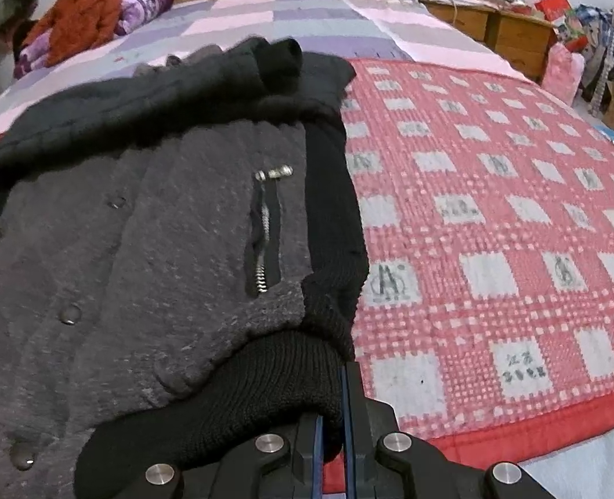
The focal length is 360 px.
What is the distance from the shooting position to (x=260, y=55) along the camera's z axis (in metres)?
0.320

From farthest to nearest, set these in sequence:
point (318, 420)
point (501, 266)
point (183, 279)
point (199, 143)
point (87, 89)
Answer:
1. point (87, 89)
2. point (199, 143)
3. point (501, 266)
4. point (183, 279)
5. point (318, 420)

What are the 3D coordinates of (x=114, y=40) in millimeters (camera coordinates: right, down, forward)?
(-801, -865, 1125)

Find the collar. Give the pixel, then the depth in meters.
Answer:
(254, 74), 0.313 meters

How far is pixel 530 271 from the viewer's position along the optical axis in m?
0.226

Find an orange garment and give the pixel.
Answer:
[86,10]

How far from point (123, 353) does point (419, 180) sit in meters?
0.265

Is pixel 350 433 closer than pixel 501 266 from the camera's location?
Yes

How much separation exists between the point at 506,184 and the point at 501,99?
0.285 metres

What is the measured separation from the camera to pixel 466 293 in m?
0.215

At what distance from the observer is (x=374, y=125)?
1.263ft

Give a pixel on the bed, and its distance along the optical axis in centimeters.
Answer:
(549,248), 24.2 centimeters

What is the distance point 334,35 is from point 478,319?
0.776 metres

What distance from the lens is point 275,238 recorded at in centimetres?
21.8

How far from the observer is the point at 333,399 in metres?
0.100

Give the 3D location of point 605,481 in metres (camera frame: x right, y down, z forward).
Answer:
(0.172, 0.133, 0.120)

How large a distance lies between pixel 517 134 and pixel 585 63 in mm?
2088

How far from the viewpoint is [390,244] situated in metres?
0.248

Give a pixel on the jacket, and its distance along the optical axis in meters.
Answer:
(126, 260), 0.217 meters

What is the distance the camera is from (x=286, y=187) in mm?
258

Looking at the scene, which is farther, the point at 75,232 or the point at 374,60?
the point at 374,60
